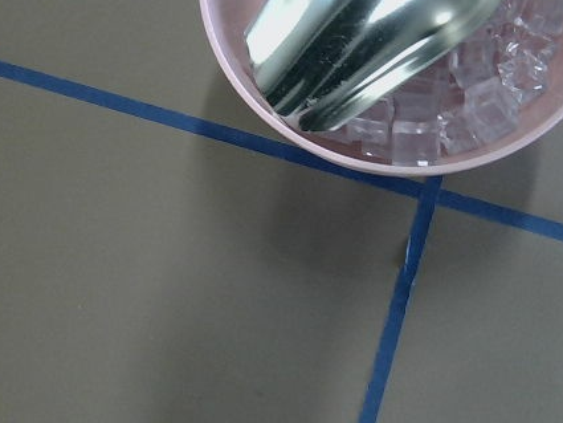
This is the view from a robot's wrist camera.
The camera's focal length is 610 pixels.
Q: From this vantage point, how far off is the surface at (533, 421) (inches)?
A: 13.5
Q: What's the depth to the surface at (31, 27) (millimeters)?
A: 406
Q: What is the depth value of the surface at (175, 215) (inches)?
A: 14.9
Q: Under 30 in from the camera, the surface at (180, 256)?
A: yes
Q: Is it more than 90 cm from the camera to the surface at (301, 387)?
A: no
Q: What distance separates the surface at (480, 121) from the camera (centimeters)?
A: 31.9
